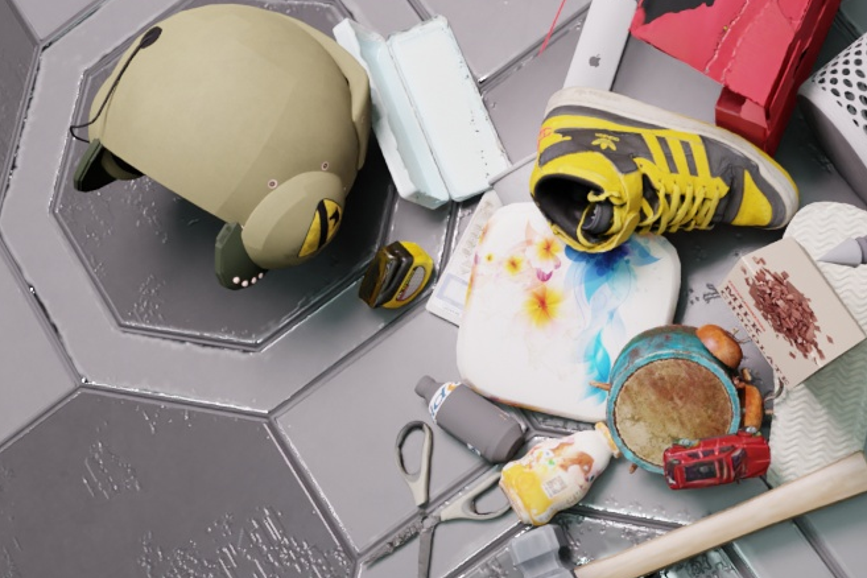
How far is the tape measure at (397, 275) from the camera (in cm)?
114.6
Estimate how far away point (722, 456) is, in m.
0.994
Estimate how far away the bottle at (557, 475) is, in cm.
108.1
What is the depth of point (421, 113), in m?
1.129
